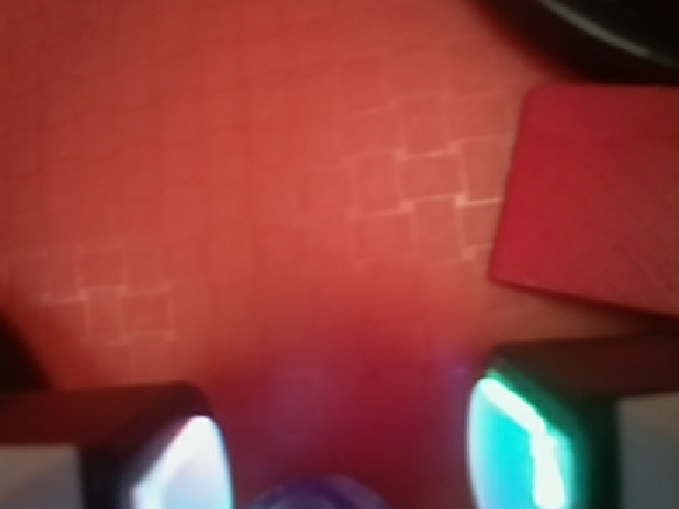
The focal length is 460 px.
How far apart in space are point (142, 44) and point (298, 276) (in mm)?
57

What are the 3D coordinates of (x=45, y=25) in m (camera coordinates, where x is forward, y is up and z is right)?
(0.096, 0.050, -0.064)

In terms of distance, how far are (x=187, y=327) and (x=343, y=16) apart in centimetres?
6.6

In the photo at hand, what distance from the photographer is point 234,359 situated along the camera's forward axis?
0.085 m

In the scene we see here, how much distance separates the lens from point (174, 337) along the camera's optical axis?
0.285 feet

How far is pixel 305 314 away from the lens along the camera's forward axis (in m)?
0.083

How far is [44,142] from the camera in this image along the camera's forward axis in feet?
0.306

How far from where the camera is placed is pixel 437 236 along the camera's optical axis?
0.081 metres

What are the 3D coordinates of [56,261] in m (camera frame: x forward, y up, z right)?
(0.091, -0.001, -0.057)

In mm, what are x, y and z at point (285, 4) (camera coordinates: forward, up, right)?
(88, 48, -11)

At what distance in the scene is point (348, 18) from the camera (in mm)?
86

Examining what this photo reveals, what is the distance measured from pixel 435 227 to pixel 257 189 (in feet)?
0.108

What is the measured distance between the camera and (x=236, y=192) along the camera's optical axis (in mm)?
86

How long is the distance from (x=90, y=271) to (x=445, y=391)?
7.1 centimetres

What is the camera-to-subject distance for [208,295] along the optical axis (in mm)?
86

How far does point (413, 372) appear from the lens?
80mm
